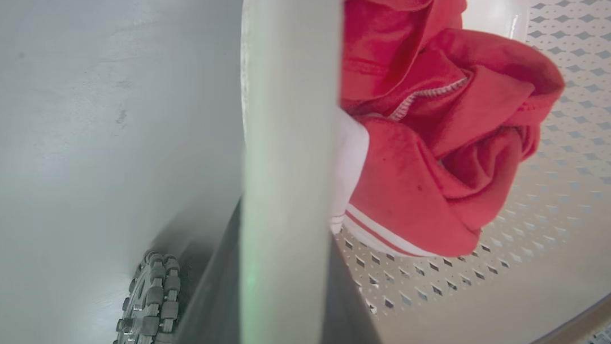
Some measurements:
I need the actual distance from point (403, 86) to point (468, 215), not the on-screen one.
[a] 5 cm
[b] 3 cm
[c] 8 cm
[c]
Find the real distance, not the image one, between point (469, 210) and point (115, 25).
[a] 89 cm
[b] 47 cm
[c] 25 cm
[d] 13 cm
[c]
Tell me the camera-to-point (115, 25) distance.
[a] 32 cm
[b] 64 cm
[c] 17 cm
[c]
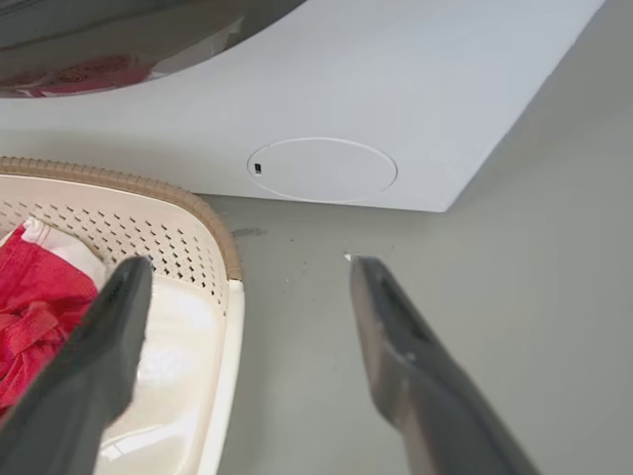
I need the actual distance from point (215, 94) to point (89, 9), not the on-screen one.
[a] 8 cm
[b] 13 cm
[b]
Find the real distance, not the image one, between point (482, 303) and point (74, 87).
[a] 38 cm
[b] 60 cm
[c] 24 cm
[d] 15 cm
[a]
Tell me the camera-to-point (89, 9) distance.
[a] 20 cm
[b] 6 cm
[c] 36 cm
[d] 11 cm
[a]
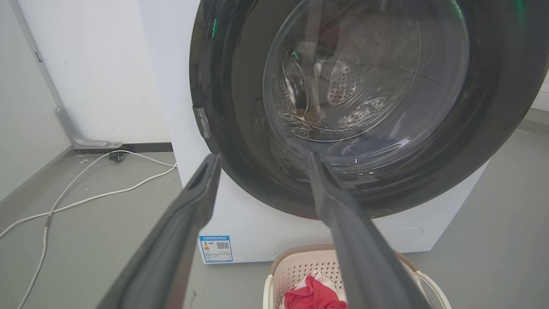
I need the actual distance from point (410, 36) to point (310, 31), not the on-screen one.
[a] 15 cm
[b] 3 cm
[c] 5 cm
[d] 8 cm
[a]
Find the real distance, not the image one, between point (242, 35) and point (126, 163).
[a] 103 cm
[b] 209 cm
[a]
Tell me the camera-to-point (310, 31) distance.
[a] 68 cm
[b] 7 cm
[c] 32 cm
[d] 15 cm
[c]
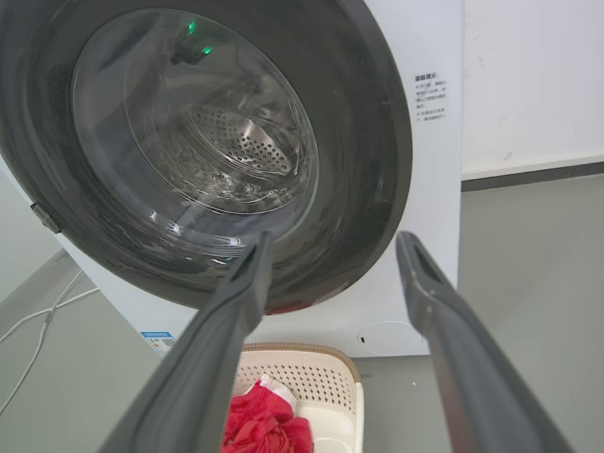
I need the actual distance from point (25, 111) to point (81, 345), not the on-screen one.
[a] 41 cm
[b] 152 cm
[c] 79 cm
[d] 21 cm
[c]
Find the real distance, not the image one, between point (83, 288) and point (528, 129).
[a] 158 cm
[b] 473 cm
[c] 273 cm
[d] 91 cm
[a]
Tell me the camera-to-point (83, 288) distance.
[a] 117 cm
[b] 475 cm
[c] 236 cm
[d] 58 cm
[a]
